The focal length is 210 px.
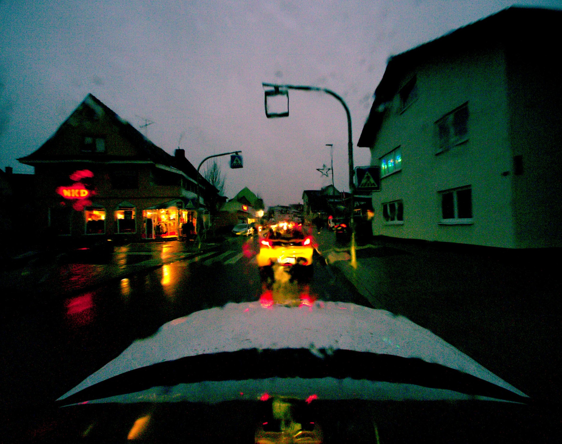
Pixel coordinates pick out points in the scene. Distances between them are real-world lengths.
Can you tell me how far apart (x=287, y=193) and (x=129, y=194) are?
62.0 feet

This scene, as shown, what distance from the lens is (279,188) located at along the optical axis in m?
6.06

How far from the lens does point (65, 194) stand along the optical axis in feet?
58.8

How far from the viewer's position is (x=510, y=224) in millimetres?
5829

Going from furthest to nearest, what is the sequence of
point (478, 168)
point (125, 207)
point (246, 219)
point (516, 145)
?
point (246, 219) > point (125, 207) > point (478, 168) > point (516, 145)

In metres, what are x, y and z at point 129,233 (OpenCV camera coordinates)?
(-13.61, 1.06, 18.36)

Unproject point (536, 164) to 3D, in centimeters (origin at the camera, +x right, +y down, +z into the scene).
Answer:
(697, -152, 582)

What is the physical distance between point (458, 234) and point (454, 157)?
9.00 feet

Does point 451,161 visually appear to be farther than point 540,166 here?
Yes

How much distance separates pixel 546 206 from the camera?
19.1 feet

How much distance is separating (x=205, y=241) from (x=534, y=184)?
1663 cm

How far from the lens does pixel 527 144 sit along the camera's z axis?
19.1ft

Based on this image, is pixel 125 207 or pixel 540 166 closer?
pixel 540 166

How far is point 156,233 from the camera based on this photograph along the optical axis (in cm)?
1859

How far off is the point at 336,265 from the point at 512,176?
17.8 ft

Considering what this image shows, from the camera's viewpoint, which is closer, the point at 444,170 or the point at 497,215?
the point at 497,215

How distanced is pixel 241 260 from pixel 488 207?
8422mm

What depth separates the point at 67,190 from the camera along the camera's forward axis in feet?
59.6

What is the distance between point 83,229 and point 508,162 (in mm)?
27013

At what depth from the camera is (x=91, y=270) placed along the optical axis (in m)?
7.28

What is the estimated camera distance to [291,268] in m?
6.03

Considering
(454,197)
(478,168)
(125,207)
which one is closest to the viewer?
(478,168)

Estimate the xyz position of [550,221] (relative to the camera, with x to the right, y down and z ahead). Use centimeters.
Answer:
(732, 1, 579)
